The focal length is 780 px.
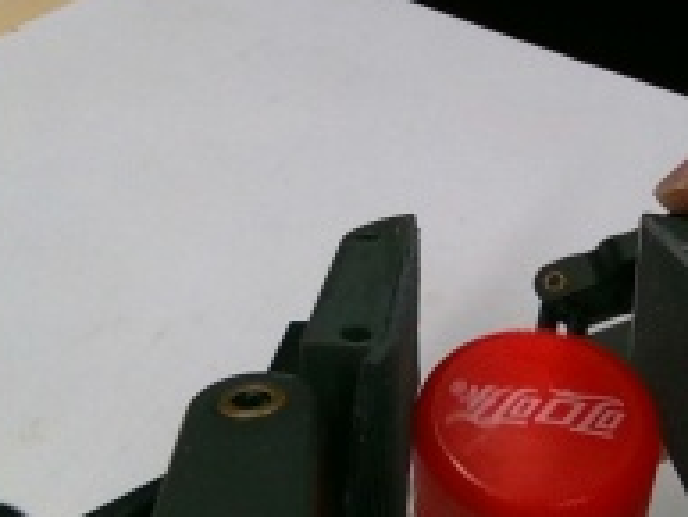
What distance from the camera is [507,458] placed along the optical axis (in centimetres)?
8.7

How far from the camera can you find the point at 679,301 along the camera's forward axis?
91mm

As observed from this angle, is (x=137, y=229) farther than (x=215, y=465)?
Yes

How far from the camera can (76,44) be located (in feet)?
1.63

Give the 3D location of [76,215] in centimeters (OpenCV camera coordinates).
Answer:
(-12.3, -2.0, 39.0)

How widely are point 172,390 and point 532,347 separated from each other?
0.796ft

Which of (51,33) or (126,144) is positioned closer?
(126,144)

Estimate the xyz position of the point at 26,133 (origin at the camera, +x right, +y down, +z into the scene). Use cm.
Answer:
(-16.0, -6.4, 43.2)

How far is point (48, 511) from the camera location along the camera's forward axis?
28.3cm

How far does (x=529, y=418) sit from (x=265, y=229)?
0.30 metres

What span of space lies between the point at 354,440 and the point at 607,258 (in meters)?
0.11

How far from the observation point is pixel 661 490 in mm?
287

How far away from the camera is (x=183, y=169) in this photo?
41.8cm

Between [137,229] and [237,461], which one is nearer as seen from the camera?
[237,461]

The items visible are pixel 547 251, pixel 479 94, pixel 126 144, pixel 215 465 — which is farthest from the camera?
pixel 479 94

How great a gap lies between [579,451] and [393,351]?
0.03m

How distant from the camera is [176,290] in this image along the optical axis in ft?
1.17

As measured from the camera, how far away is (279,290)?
0.36 metres

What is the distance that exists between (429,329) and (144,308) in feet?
0.40

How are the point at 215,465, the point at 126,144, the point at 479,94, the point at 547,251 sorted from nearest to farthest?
1. the point at 215,465
2. the point at 547,251
3. the point at 126,144
4. the point at 479,94

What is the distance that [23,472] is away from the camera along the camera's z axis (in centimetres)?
29.4

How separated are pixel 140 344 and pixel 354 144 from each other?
6.64 inches

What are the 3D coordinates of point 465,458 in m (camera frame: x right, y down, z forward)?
(0.014, 0.023, 0.087)
